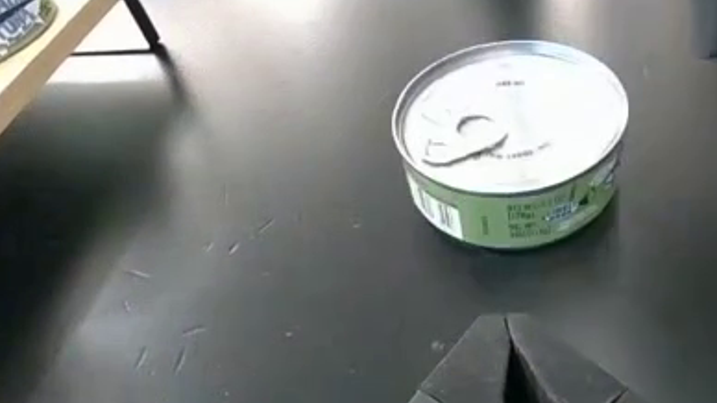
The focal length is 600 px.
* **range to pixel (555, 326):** 18.9 centimeters
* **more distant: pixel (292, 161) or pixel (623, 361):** Pixel (292, 161)
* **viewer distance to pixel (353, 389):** 19.4 centimeters
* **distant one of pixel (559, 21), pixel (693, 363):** Pixel (559, 21)
